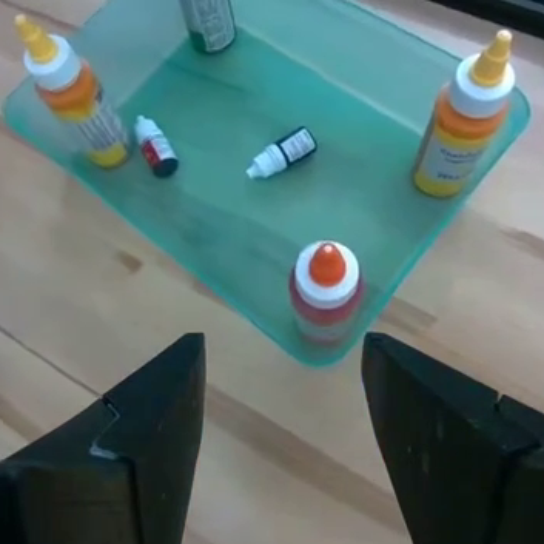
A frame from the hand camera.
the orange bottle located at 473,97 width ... 3.3 cm
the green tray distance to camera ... 36.1 cm
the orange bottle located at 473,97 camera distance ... 23.2 cm
